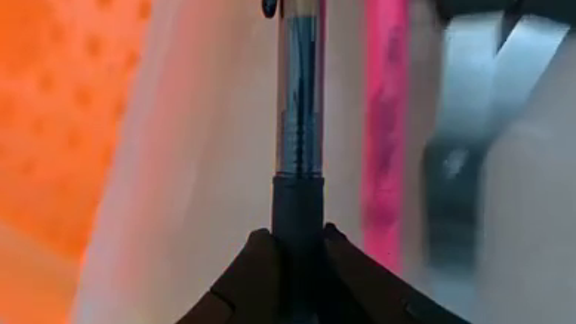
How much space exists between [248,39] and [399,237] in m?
0.069

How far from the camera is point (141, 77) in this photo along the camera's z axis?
0.152 meters

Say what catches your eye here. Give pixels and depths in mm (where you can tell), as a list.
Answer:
- black-and-clear pen (299, 122)
- pink pen (385, 92): 114 mm

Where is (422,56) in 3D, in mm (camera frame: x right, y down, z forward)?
(33, -26, 122)

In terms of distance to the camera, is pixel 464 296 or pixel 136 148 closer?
pixel 464 296

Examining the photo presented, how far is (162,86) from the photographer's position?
0.150 metres

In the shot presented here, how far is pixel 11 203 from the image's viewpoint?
6.91 inches

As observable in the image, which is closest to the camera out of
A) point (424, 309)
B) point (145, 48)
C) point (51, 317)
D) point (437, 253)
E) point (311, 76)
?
point (424, 309)

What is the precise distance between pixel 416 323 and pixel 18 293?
0.170 m

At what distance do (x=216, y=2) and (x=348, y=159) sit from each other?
6.0 cm

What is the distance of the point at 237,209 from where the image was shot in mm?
146

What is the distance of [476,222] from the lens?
12.1cm

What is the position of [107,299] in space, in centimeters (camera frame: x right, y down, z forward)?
(-6.4, 4.9, 16.5)

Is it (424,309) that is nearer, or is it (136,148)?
(424,309)

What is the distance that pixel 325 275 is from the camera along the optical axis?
0.089 metres

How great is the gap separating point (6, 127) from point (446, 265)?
0.158m

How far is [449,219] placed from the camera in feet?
0.399

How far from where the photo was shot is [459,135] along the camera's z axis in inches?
4.64
